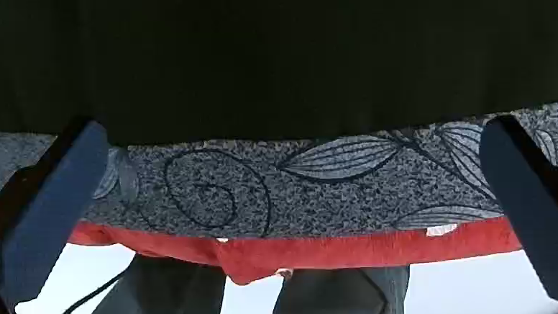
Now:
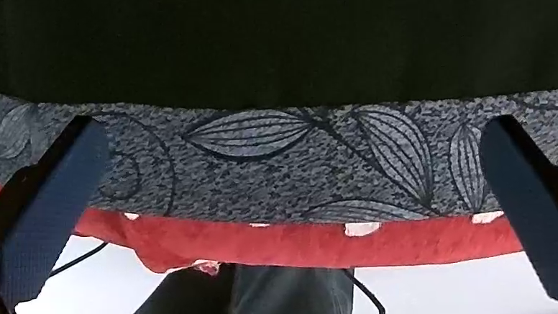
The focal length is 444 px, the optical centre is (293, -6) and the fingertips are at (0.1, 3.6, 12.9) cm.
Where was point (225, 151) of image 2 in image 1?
[319, 175]
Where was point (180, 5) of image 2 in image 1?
[268, 44]
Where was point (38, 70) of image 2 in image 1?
[124, 114]
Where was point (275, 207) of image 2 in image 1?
[366, 220]
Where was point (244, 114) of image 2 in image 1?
[337, 141]
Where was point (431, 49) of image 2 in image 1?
[505, 65]
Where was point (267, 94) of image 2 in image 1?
[358, 122]
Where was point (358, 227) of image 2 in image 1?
[438, 229]
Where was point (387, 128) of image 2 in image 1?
[468, 141]
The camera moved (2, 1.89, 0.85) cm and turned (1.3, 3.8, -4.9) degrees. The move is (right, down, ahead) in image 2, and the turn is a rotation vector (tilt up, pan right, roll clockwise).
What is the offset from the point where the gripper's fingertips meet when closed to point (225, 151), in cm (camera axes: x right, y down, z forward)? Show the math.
Match in image 1: (319, 175)
Lens distortion: too large to triangulate
Estimated depth ≈ 17.1 cm
Right of the camera ≈ -2.8 cm
Down from the camera ≈ 6.4 cm
Offset = (right, down, depth) - fingertips = (-2.8, 6.4, 17.1) - (0.1, 3.6, 12.9) = (-2.9, 2.8, 4.2) cm
Between the fingers? no
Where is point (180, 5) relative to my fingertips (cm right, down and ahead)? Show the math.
Match in image 1: (268, 44)
Lens distortion: small
Corrected for the turn = (268, 44) rotated by (-1.3, -3.8, 4.9) degrees = (234, 51)
Shift in x = 234 - 180 = 54 px
Pixels from centre = 234 - 293 = -59 px
Depth = (focal length · move right - pixels from centre · move ahead) / shift = (444 · 2 - (-59) · 0.85) / 54 = (888 - (-50.15)) / 54 = 938.15 / 54 = 17.4 cm
Right of the camera = (x - centre x) · depth / focal length = (180 - 293) · 17.4 / 444 = -4.4 cm
Down from the camera = (y - centre y) · depth / focal length = (5 - (-6)) · 17.4 / 444 = 0.4 cm
Offset = (right, down, depth) - fingertips = (-4.4, 0.4, 17.4) - (0.1, 3.6, 12.9) = (-4.5, -3.2, 4.5) cm
Between the fingers? no
